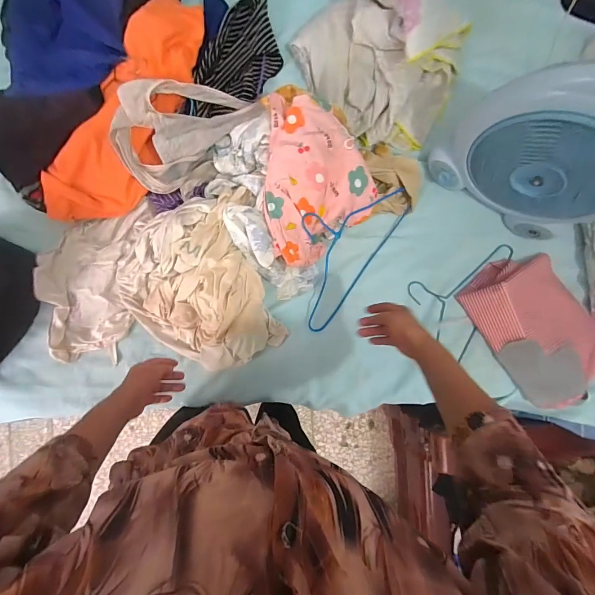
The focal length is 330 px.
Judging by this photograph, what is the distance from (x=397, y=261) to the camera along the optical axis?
81.2 cm

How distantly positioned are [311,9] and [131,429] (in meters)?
1.439

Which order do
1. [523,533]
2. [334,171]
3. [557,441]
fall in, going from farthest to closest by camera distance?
[557,441] → [334,171] → [523,533]

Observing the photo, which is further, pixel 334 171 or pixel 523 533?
pixel 334 171

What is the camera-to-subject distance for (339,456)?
133.7 centimetres

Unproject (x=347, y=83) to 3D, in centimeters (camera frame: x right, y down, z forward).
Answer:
(11.3, -47.8, 74.6)

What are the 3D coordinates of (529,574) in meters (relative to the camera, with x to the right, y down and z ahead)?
(0.165, 0.197, 0.237)

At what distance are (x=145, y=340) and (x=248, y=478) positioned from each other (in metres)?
0.572

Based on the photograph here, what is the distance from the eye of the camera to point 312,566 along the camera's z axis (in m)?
0.205

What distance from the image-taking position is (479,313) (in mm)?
790

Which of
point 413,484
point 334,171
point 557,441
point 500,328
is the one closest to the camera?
point 334,171

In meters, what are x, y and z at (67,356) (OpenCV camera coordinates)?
(-0.492, 0.126, 0.715)

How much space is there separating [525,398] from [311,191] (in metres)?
0.689

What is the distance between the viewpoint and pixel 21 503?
294mm

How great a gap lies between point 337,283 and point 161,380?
0.428 meters

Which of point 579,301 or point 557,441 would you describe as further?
point 557,441

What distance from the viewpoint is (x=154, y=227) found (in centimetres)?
69.9

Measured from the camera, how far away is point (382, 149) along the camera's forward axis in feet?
2.525

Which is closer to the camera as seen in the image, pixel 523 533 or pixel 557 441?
pixel 523 533

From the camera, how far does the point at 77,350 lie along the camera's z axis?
729 millimetres

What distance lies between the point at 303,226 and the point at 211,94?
35.3cm

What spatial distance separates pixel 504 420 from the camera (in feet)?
1.264

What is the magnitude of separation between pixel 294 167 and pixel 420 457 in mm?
944
